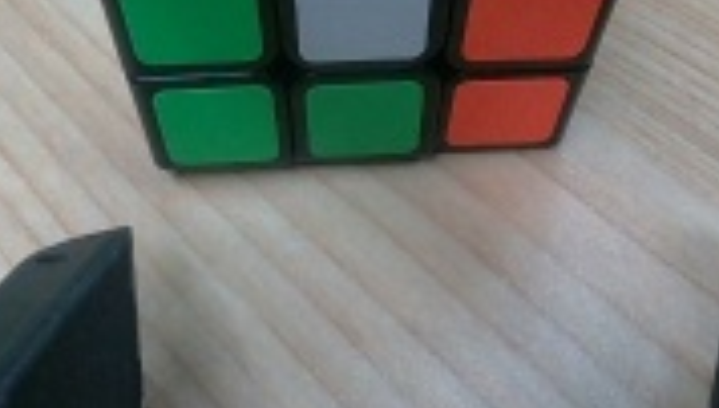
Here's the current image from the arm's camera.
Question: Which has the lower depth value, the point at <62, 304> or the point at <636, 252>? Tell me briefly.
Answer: The point at <62, 304>, by the look of it.

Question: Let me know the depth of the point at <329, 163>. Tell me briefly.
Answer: The depth is 12.2 centimeters.

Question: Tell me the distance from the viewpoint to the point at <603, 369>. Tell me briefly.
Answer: I'd say 10.6 centimeters.

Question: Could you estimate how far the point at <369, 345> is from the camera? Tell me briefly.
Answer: Around 10.7 centimeters.

